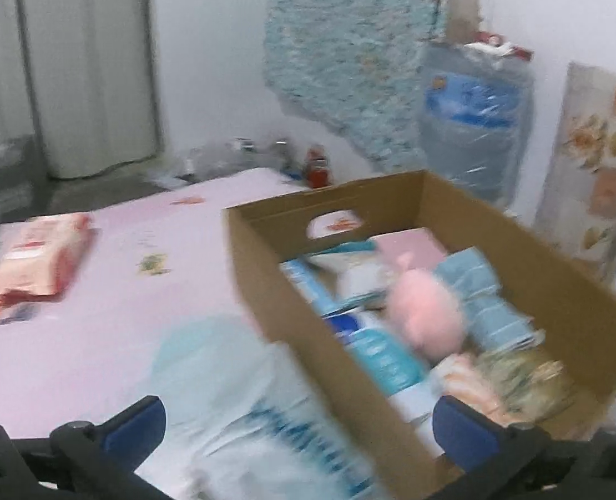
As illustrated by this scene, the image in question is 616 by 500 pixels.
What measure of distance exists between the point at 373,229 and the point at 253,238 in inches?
8.68

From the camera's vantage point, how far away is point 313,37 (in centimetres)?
160.5

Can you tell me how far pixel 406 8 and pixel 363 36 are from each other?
0.799 ft

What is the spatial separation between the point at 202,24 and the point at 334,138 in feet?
3.133

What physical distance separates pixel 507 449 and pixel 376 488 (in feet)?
0.600

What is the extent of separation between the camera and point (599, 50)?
0.650m

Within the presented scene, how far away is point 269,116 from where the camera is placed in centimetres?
222.1

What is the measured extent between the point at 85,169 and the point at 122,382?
2.203m

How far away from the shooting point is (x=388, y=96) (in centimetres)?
133.4

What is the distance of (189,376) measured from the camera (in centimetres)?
26.2

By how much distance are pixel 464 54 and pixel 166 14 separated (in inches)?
66.20

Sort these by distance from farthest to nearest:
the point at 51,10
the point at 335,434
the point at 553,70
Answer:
the point at 51,10 > the point at 553,70 > the point at 335,434

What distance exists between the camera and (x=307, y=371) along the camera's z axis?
0.330 m

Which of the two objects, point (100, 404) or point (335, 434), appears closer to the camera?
point (335, 434)

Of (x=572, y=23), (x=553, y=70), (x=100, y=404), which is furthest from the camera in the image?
(x=553, y=70)

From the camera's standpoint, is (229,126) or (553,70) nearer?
(553,70)

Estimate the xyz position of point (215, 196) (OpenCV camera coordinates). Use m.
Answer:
(-0.168, -0.101, 0.749)

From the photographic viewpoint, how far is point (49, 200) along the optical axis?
1916 millimetres

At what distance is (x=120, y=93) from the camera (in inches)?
81.32

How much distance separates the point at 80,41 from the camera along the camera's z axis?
1.810m

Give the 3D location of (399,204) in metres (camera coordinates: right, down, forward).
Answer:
(0.124, -0.064, 0.559)

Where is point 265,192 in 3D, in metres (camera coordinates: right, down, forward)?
(-0.078, -0.108, 0.766)

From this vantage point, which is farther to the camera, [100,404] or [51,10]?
[51,10]
